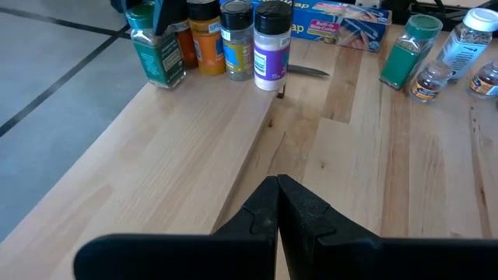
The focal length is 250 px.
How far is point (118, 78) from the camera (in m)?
1.690
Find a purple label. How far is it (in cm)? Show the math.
Pixel: (270, 59)
Edge pixels: (254, 62), (287, 62)
Size in pixels = 287 − 254 = 33 px
Real size ≈ 4.4 cm
Distance = focal length × real size ÷ size in pixels = 250 × 4.4 ÷ 33 = 33.3 cm
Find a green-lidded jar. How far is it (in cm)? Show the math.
Pixel: (158, 47)
Edge pixels: (138, 53), (175, 38)
Size in pixels = √((175 − 138)² + (53 − 38)²) = 40 px
Real size ≈ 5.3 cm
Distance = focal length × real size ÷ size in pixels = 250 × 5.3 ÷ 40 = 33.1 cm
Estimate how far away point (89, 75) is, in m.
1.731
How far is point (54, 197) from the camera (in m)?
0.281
